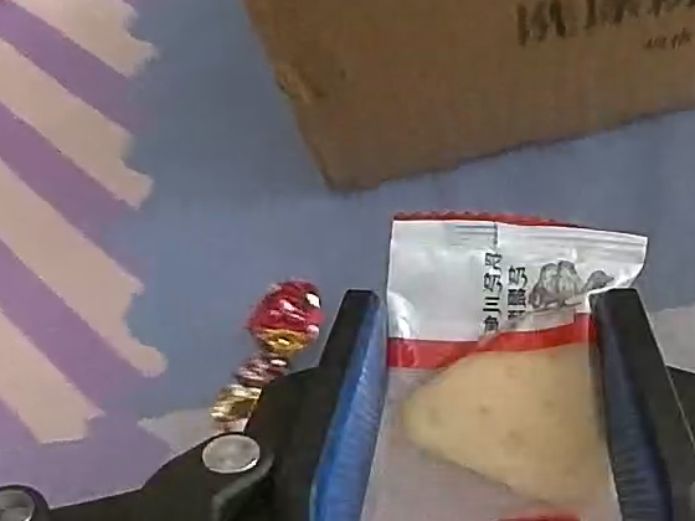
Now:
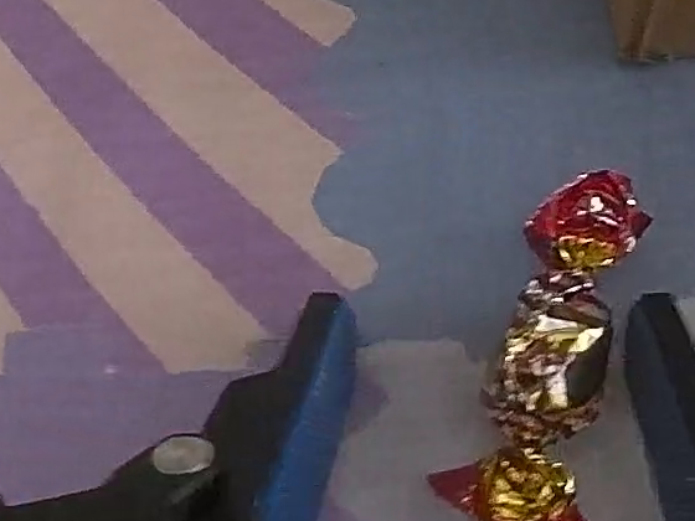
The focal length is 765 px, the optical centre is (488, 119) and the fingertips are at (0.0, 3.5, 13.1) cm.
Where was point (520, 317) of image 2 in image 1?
[235, 392]
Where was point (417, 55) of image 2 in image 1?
[192, 206]
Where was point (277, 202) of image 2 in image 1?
[104, 323]
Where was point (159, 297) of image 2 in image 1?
[35, 395]
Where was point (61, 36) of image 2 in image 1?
out of view
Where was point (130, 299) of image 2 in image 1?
[18, 398]
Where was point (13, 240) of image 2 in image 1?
out of view
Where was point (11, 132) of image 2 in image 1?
out of view
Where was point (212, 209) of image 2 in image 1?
[64, 331]
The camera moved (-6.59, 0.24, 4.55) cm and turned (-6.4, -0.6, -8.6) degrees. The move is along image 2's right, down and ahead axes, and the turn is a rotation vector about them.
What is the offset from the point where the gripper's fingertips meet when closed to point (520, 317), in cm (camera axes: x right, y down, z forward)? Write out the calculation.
In image 1: (235, 392)
Lens distortion: too large to triangulate
Depth by eye ≈ 11.1 cm
Right of the camera = (x − centre x) × depth / focal length = (520 − 488) × 11.1 / 765 = 0.5 cm
Down from the camera = (y − centre y) × depth / focal length = (317 − 119) × 11.1 / 765 = 2.9 cm
From the fingertips = (right, down, depth) − fingertips = (0.5, 2.9, 11.1) − (0.0, 3.5, 13.1) = (0.5, -0.6, -2.0) cm
Between the fingers? maybe
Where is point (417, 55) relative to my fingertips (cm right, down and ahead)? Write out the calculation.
In image 1: (192, 206)
Lens distortion: too large to triangulate
Depth by eye ≈ 15.4 cm
Right of the camera = (x − centre x) × depth / focal length = (417 − 488) × 15.4 / 765 = -1.4 cm
Down from the camera = (y − centre y) × depth / focal length = (55 − 119) × 15.4 / 765 = -1.3 cm
From the fingertips = (right, down, depth) − fingertips = (-1.4, -1.3, 15.4) − (0.0, 3.5, 13.1) = (-1.4, -4.8, 2.3) cm
Between the fingers? no
